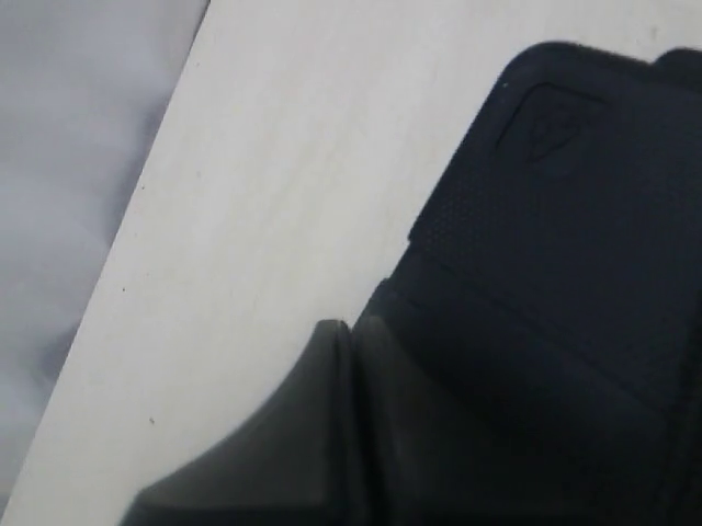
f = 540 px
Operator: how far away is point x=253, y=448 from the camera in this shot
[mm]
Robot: 67 millimeters
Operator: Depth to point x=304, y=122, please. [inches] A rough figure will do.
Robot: 11 inches
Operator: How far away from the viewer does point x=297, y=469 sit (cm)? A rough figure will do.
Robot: 6 centimeters
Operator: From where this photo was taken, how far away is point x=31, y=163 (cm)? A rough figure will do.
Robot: 36 centimeters
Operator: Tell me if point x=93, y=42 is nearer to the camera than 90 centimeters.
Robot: yes
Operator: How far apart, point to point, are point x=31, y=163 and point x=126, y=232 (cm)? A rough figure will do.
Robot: 8 centimeters
